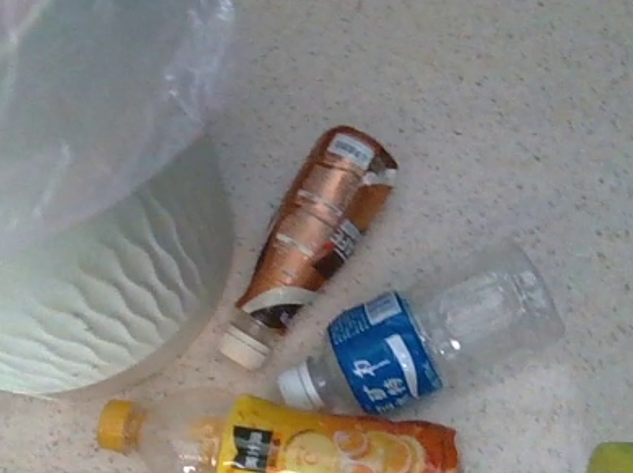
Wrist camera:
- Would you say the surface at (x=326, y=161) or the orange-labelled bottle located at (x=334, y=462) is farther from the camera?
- the surface at (x=326, y=161)
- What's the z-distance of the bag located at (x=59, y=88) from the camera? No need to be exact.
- approximately 159 millimeters
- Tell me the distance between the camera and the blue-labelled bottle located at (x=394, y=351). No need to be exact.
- approximately 353 millimeters
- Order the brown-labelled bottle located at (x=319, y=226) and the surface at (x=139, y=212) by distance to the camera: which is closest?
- the surface at (x=139, y=212)
